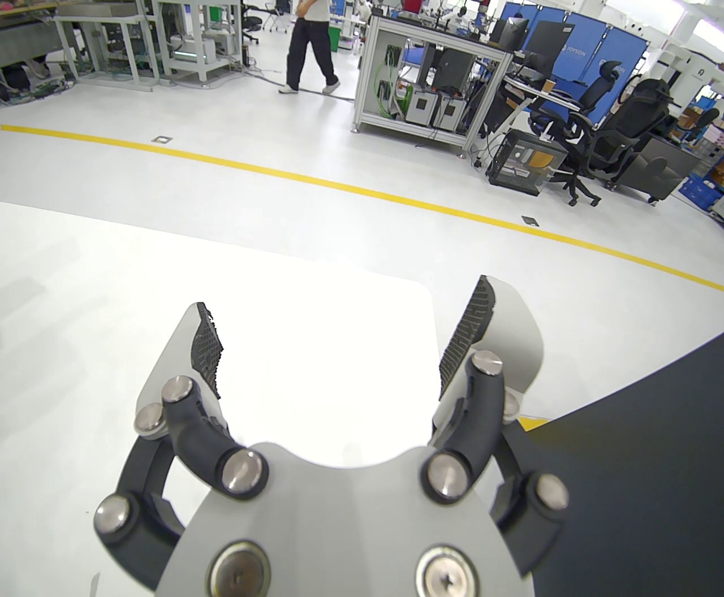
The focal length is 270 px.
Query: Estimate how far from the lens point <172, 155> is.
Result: Approx. 1894 millimeters
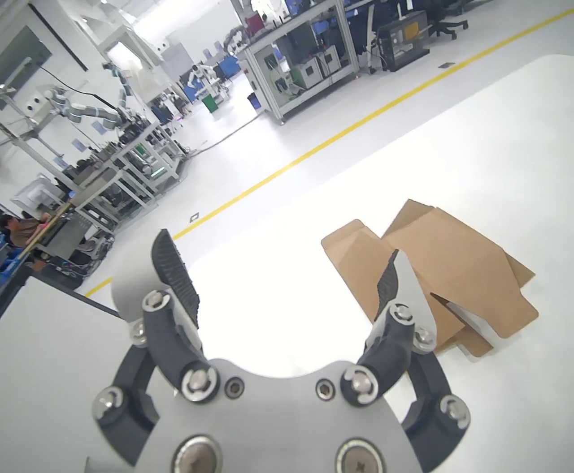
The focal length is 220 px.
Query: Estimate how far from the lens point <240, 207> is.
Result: Approx. 1962 millimeters
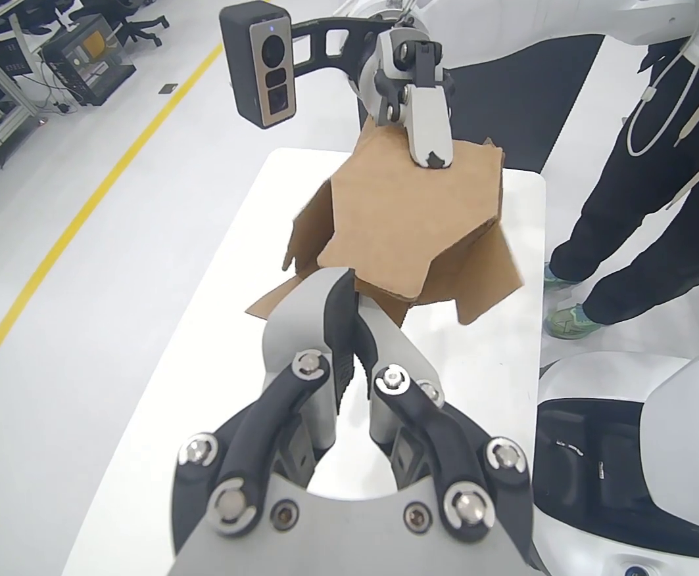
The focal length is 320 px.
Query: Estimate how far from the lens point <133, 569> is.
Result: Approx. 391 millimeters
